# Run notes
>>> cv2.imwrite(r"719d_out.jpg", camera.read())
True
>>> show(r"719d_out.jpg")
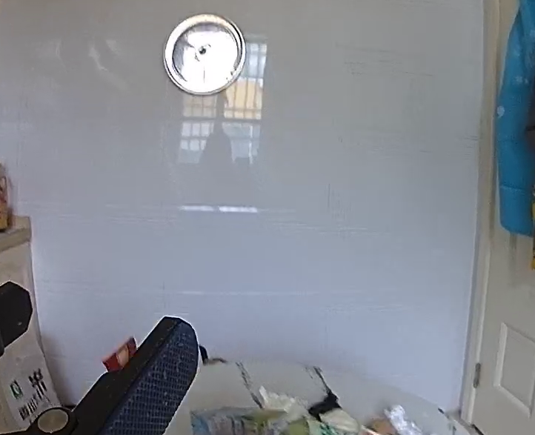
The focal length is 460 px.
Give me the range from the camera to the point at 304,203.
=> 5.4 ft
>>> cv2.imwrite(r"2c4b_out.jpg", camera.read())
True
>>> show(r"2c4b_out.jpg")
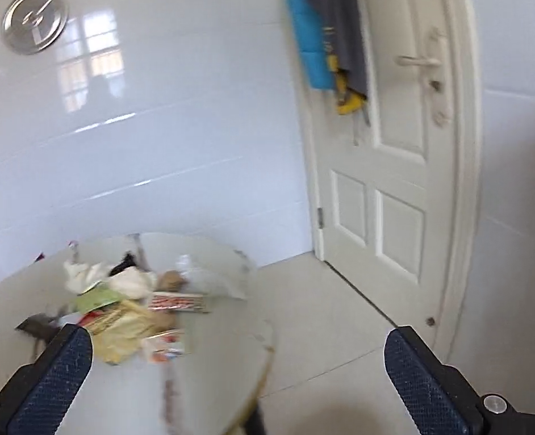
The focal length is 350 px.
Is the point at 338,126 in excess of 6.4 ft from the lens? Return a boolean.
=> False
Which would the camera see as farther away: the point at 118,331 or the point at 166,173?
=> The point at 166,173
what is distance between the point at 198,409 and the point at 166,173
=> 4.3 ft
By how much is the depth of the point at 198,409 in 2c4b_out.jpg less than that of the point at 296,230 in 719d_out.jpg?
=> 4.5 ft
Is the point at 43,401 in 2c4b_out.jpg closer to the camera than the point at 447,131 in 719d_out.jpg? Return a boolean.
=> True
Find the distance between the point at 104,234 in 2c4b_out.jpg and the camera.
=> 4.8 ft
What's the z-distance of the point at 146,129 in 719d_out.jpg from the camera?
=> 5.2 ft
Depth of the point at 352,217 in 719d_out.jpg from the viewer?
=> 5.4 ft
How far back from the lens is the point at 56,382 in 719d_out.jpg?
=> 5.4 ft
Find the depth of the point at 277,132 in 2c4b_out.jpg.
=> 5.3 ft
